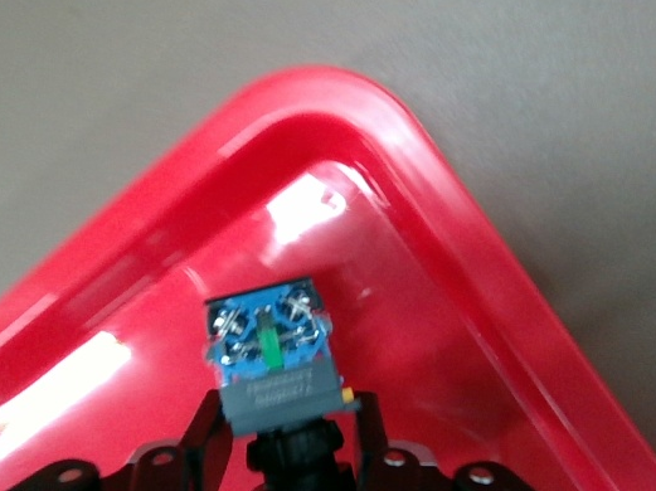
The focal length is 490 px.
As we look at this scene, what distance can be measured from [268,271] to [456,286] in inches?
2.54

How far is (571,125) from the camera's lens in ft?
0.483

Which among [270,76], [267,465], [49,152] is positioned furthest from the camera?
[49,152]

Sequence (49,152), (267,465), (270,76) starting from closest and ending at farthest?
(267,465), (270,76), (49,152)

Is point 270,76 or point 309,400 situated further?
point 270,76

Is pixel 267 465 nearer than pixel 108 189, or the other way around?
pixel 267 465

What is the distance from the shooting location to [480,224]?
0.127 meters

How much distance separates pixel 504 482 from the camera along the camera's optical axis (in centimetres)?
10.6

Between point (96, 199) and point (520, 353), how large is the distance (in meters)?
0.158

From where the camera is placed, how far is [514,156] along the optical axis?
0.498ft

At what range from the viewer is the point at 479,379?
16.1cm

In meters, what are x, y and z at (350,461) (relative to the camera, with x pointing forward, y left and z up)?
(0.168, -0.008, -0.074)

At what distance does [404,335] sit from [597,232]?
0.068m

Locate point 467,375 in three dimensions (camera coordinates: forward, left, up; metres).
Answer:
(0.162, -0.046, -0.043)

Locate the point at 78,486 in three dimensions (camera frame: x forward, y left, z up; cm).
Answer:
(10.5, 5.4, -5.2)

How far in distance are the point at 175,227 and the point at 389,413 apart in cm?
9.6

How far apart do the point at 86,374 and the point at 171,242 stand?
0.077 meters

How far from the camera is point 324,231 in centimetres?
16.6

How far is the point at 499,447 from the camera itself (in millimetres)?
163

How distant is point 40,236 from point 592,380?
200 millimetres

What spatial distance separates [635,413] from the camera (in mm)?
153

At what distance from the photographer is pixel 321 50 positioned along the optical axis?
161 millimetres
